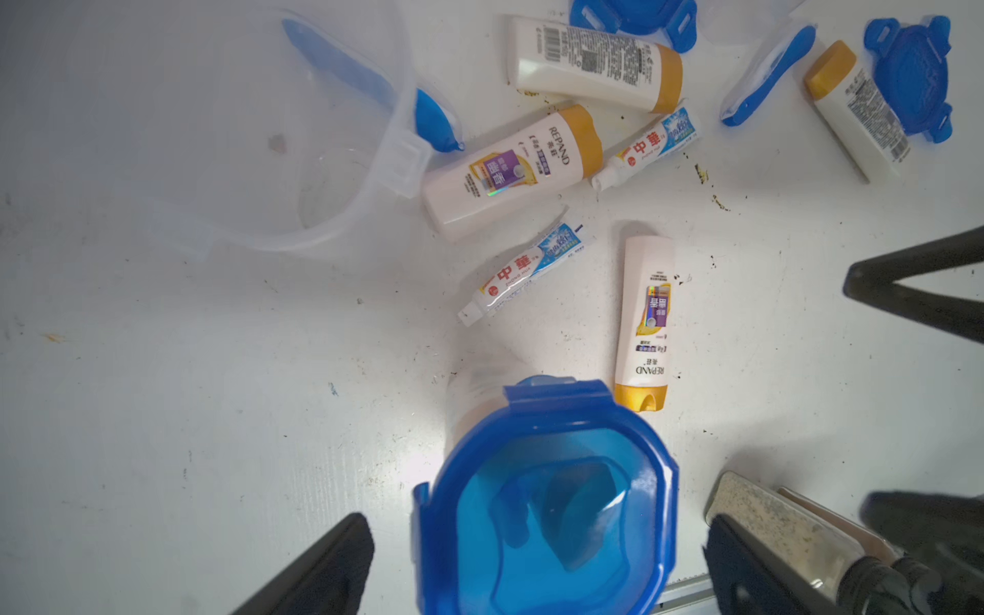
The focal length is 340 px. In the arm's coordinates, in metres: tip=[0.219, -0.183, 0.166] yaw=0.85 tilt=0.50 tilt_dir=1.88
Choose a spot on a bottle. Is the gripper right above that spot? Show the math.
Bottle: at (627, 71)
Where the gripper would land: (512, 501)
Error right in the image: about 0.108 m
Error up in the image: about 0.206 m
Image right, in the arm's axes = (cos(yaw), sin(yaw)) = (cos(0.85), sin(0.85)) = (0.660, 0.751)
Image up, in the arm's axes = (-sin(yaw), cos(yaw)) = (-0.751, 0.660)
Move = error right * image right + error up * image up = 0.108 * (0.660, 0.751) + 0.206 * (-0.751, 0.660) = (-0.083, 0.217) m
New position = tip + move = (0.219, -0.183) + (-0.083, 0.217) = (0.136, 0.034) m
Length of the move = sqrt((-0.083)^2 + 0.217^2) = 0.232 m
Lined up (within 0.02 m)? 0.232 >= 0.02, so no
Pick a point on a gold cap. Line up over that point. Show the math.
Gold cap: at (640, 398)
Where the gripper would land: (512, 501)
Error right in the image: about 0.129 m
Error up in the image: about -0.006 m (measured in the arm's xy plane; from this camera angle, the point appears above the landing spot)
Image right, in the arm's axes = (cos(yaw), sin(yaw)) = (cos(0.85), sin(0.85)) = (0.660, 0.751)
Image up, in the arm's axes = (-sin(yaw), cos(yaw)) = (-0.751, 0.660)
Move = error right * image right + error up * image up = 0.129 * (0.660, 0.751) + (-0.006) * (-0.751, 0.660) = (0.090, 0.093) m
New position = tip + move = (0.219, -0.183) + (0.090, 0.093) = (0.309, -0.090) m
Length of the move = sqrt(0.090^2 + 0.093^2) = 0.129 m
Lined up already (within 0.02 m)? 0.129 >= 0.02, so no
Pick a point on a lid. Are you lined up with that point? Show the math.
Lid: at (520, 477)
Where the gripper would land: (512, 501)
Error right in the image: about 0.003 m
Error up in the image: about 0.006 m
Image right, in the arm's axes = (cos(yaw), sin(yaw)) = (cos(0.85), sin(0.85)) = (0.660, 0.751)
Image up, in the arm's axes = (-sin(yaw), cos(yaw)) = (-0.751, 0.660)
Move = error right * image right + error up * image up = 0.003 * (0.660, 0.751) + 0.006 * (-0.751, 0.660) = (-0.003, 0.006) m
New position = tip + move = (0.219, -0.183) + (-0.003, 0.006) = (0.216, -0.177) m
Length of the move = sqrt((-0.003)^2 + 0.006^2) = 0.007 m
Lined up (within 0.02 m)? 0.007 < 0.02, so yes
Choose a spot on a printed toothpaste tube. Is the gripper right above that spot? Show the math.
Printed toothpaste tube: at (561, 242)
Where the gripper would land: (512, 501)
Error right in the image: about 0.069 m
Error up in the image: about 0.100 m
Image right, in the arm's axes = (cos(yaw), sin(yaw)) = (cos(0.85), sin(0.85)) = (0.660, 0.751)
Image up, in the arm's axes = (-sin(yaw), cos(yaw)) = (-0.751, 0.660)
Move = error right * image right + error up * image up = 0.069 * (0.660, 0.751) + 0.100 * (-0.751, 0.660) = (-0.030, 0.118) m
New position = tip + move = (0.219, -0.183) + (-0.030, 0.118) = (0.189, -0.065) m
Length of the move = sqrt((-0.030)^2 + 0.118^2) = 0.122 m
Lined up (within 0.02 m)? 0.122 >= 0.02, so no
